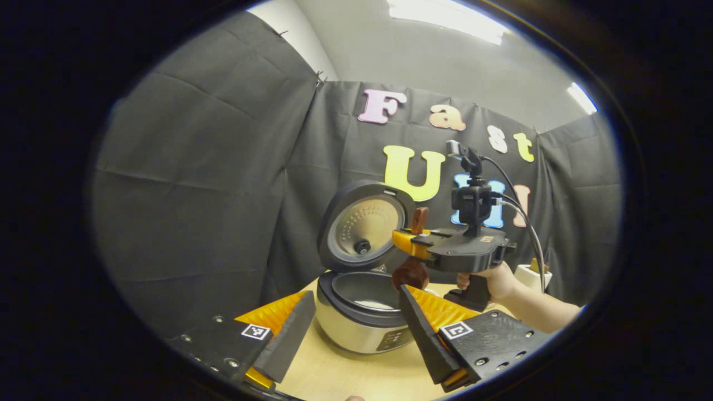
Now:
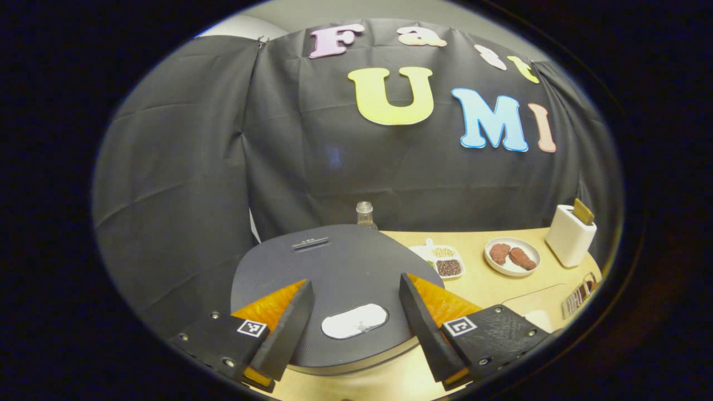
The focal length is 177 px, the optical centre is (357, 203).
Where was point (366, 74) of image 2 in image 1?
[397, 151]
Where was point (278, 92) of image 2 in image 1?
[326, 146]
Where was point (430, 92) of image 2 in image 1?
[439, 176]
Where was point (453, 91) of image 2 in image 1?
[456, 176]
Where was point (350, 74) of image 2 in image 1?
[385, 148]
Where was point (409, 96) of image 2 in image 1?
[423, 178]
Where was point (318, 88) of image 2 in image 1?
[358, 155]
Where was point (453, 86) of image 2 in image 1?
[458, 170]
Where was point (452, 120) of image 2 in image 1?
[449, 199]
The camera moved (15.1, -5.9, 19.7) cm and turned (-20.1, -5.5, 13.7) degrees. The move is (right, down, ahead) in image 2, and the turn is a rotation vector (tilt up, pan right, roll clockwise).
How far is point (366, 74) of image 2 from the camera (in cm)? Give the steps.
Same point in image 1: (397, 151)
Lens distortion: too large to triangulate
Estimated depth ≈ 56.1 cm
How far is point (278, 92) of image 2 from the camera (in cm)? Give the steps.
Same point in image 1: (326, 146)
Lens distortion: too large to triangulate
Estimated depth ≈ 61.8 cm
